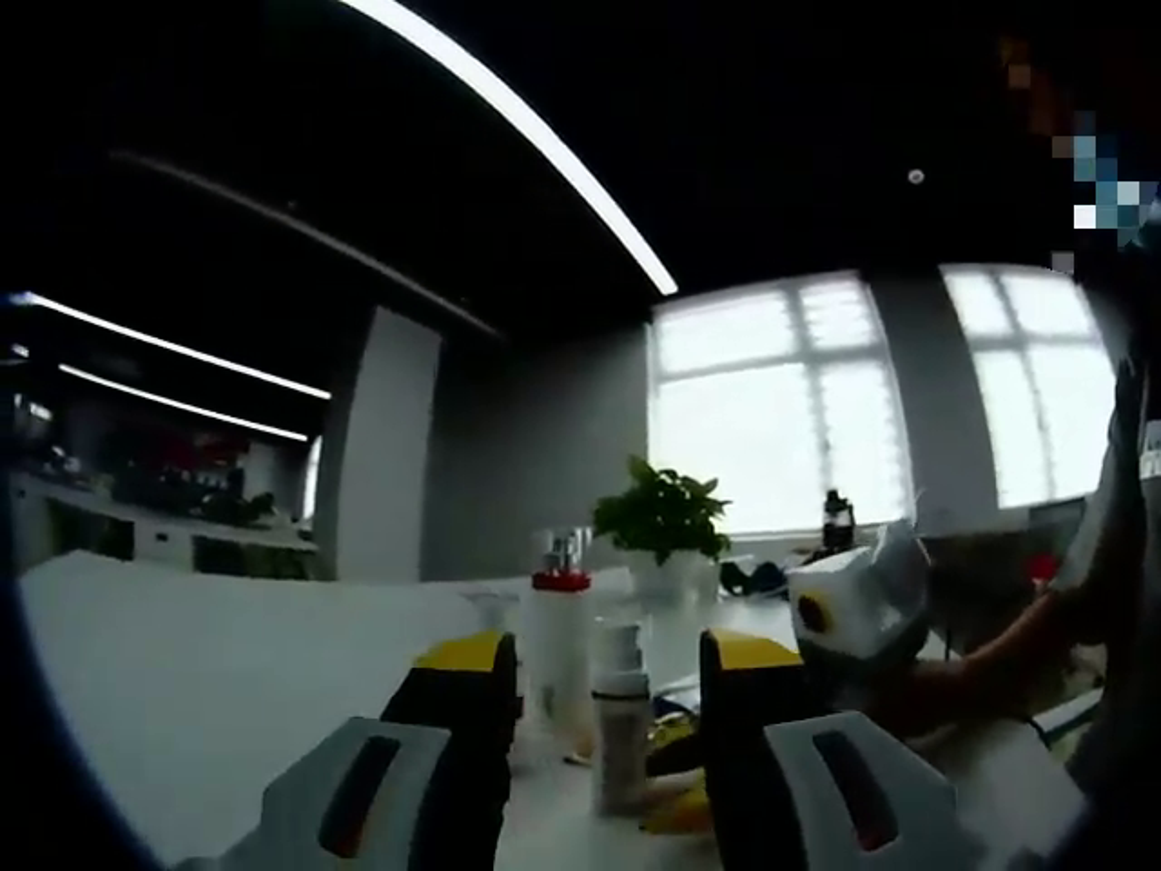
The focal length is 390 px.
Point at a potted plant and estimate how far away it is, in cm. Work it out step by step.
Location: (663, 521)
Opposite edges: (631, 483), (706, 569)
Size in pixels = √((706 - 631)² + (569 - 483)²) = 114 px
Real size ≈ 29.9 cm
Depth = focal length · real size / size in pixels = 390 · 29.9 / 114 = 102.3 cm
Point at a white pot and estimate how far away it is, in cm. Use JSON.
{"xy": [672, 581], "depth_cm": 88.7}
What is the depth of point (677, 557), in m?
0.902
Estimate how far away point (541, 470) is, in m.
3.030
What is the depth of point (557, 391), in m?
3.130
